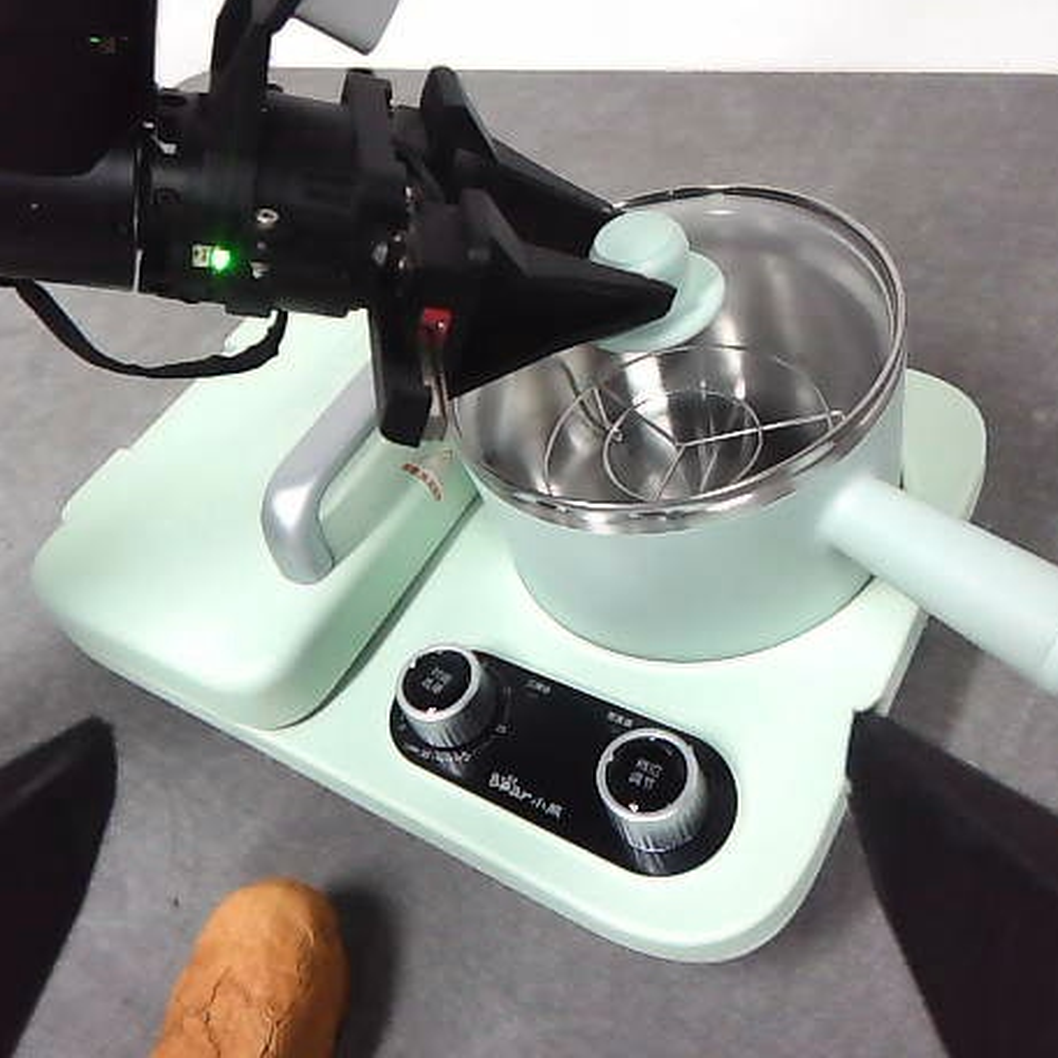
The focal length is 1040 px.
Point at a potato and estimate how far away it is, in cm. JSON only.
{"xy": [256, 975], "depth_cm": 35.9}
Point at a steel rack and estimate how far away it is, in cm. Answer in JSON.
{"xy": [671, 441], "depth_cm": 40.0}
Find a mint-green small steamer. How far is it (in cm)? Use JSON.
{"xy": [694, 574], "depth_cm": 33.8}
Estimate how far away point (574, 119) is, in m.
0.773
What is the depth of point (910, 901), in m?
0.107
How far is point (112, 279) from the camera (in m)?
0.306
